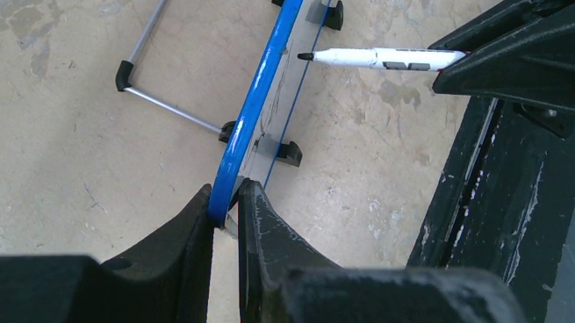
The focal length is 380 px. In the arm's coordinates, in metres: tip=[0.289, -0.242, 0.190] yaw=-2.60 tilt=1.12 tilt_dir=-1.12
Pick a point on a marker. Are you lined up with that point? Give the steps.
Marker: pixel (384, 58)
Spot straight below the gripper: (232, 188)
Offset right in the picture: about 0.069 m
Offset up in the picture: about 0.060 m
Picture right, in the arm's axes = (cos(yaw), sin(yaw)) = (cos(-2.60), sin(-2.60)) = (-0.857, -0.516)
Picture up, in the arm's axes = (-sin(yaw), cos(yaw)) = (0.516, -0.857)
Move = offset right * picture right + offset up * picture up = 0.069 * (-0.857, -0.516) + 0.060 * (0.516, -0.857) = (-0.028, -0.087) m
Target = tip + move = (0.289, -0.242) + (-0.028, -0.087) = (0.261, -0.329) m
Distance to move = sqrt((-0.028)^2 + (-0.087)^2) = 0.091 m
Lined up (within 0.02 m)? 0.091 >= 0.02, so no
